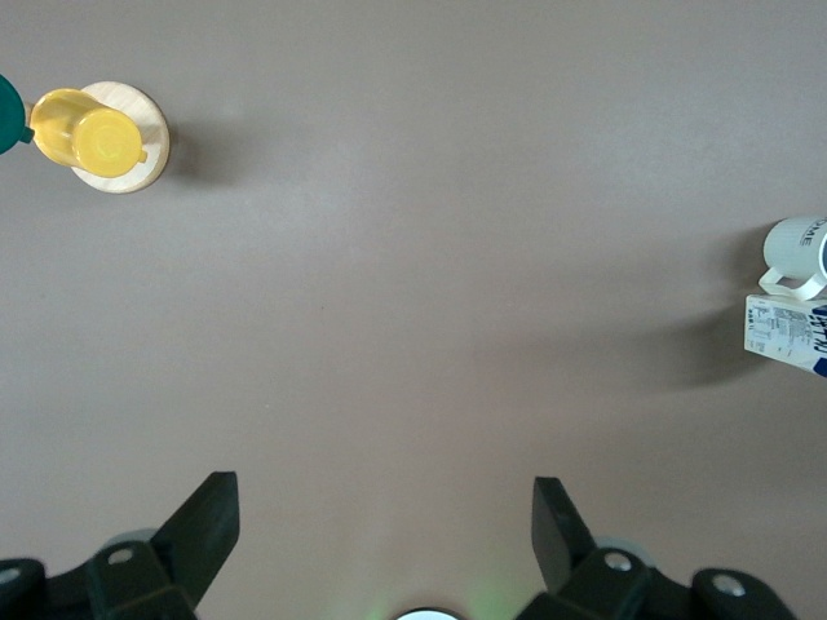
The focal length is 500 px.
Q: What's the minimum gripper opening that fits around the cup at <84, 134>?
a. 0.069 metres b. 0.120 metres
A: a
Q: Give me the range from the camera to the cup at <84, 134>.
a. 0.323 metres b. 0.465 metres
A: b
